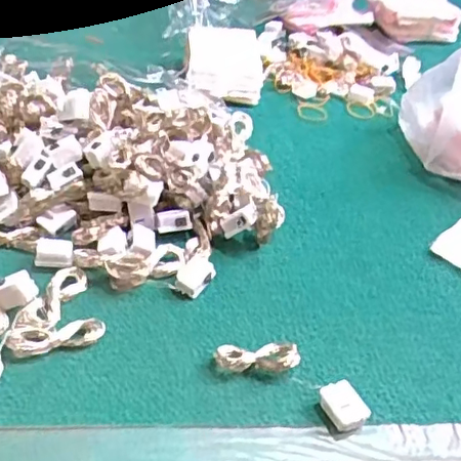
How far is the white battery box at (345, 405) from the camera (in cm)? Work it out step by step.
Edges: (328, 384), (359, 427)
Real size: about 3.3 cm
Size in the image = sqrt((359 - 328)^2 + (427 - 384)^2) = 53 px
Focal length: about 620 px
Distance from the camera = focal length * real size / size in the image = 620 * 3.3 / 53 = 38.6 cm
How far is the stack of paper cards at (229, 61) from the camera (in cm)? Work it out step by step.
Edges: (227, 27), (227, 101)
Real size: about 8.2 cm
Size in the image = 101 - 27 = 74 px
Distance from the camera = focal length * real size / size in the image = 620 * 8.2 / 74 = 68.7 cm
